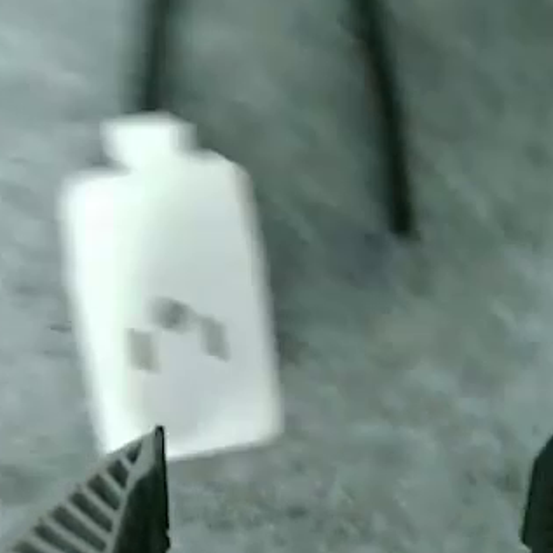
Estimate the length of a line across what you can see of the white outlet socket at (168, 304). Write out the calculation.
Physical size ~ 5.9 cm
Opposite edges: (143, 113), (188, 455)
Size in pixels = sqrt((188 - 143)**2 + (455 - 113)**2) = 345 px
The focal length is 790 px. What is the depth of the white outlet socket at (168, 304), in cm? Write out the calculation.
Depth = focal length * physical size / size in pixels = 790 * 5.9 / 345 = 13.5 cm
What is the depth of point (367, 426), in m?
0.145
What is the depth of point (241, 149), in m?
0.129
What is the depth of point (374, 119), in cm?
12.7
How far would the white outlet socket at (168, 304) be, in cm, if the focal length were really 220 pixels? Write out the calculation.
Depth = focal length * physical size / size in pixels = 220 * 5.9 / 345 = 3.8 cm
